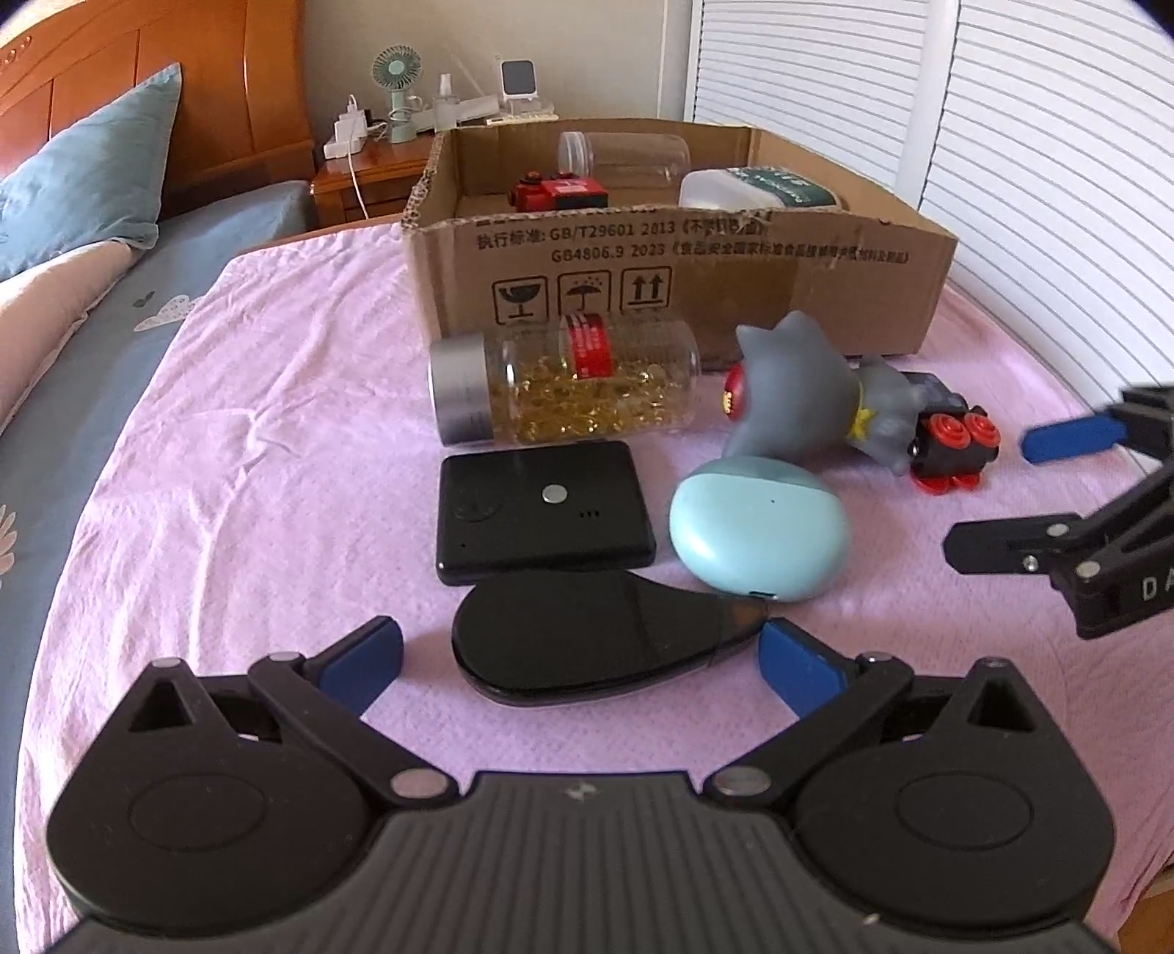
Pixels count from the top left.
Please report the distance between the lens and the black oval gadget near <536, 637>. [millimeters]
140 mm or so.
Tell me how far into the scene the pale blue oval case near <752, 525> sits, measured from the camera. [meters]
The pale blue oval case near <752, 525> sits about 0.155 m away.
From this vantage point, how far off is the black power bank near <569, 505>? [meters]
It's about 0.175 m away.
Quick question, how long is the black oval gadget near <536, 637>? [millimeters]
It measures roughly 80 mm.
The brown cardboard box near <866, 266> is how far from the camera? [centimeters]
Around 20.4 cm.
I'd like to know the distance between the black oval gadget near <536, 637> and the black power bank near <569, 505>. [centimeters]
Approximately 4.9 cm.
